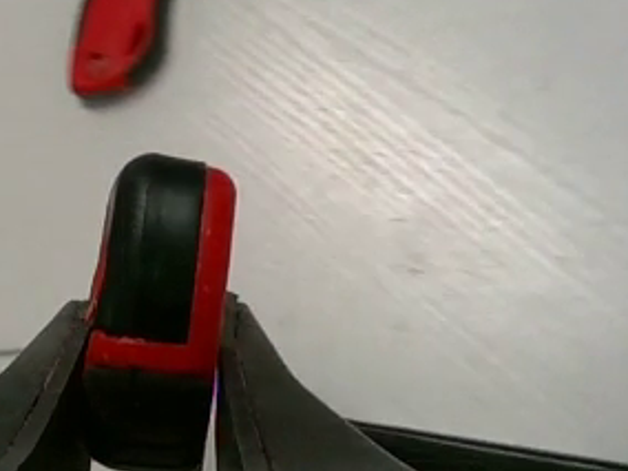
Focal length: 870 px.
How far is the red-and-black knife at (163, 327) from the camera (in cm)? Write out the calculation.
True span ≈ 1.7 cm
Edges: (89, 318), (219, 334)
Span in the image = sqrt((219 - 89)^2 + (334 - 318)^2) = 131 px
Depth = focal length * true span / span in the image = 870 * 1.7 / 131 = 11.3 cm
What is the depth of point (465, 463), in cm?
26.9
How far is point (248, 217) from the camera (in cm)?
37.0
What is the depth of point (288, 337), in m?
0.359
